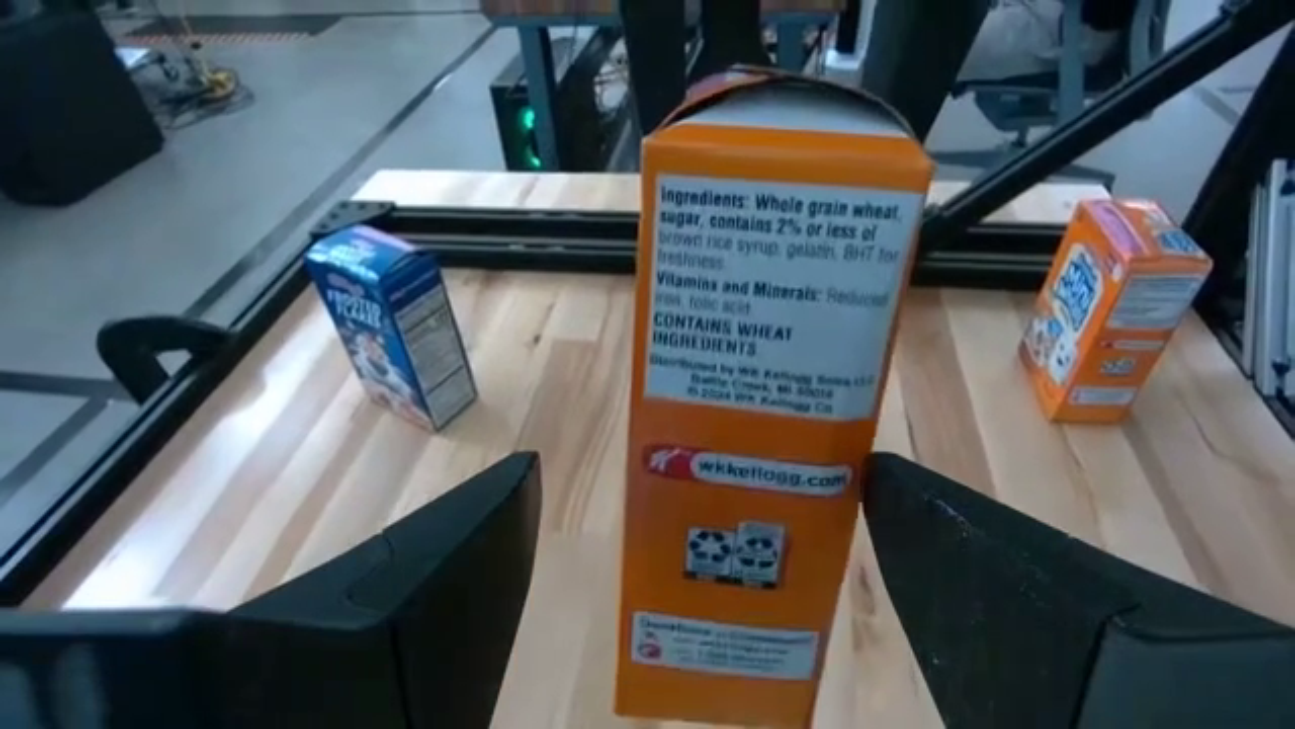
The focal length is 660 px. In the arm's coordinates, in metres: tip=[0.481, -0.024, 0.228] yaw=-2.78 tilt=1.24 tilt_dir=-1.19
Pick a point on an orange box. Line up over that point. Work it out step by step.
Orange box: pixel (1130, 266)
Going straight down, the gripper lands at: (712, 484)
Error right in the image ≈ 0.236 m
Error up in the image ≈ 0.228 m
Image right, in the arm's axes = (cos(yaw), sin(yaw)) = (cos(-2.78), sin(-2.78)) = (-0.935, -0.354)
Image up, in the arm's axes = (-sin(yaw), cos(yaw)) = (0.354, -0.935)
Move = error right * image right + error up * image up = 0.236 * (-0.935, -0.354) + 0.228 * (0.354, -0.935) = (-0.140, -0.297) m
Target = tip + move = (0.481, -0.024) + (-0.140, -0.297) = (0.341, -0.321) m
Length of the move = sqrt((-0.140)^2 + (-0.297)^2) = 0.328 m
Lined up before the move (within 0.02 m)? 0.328 >= 0.02, so no
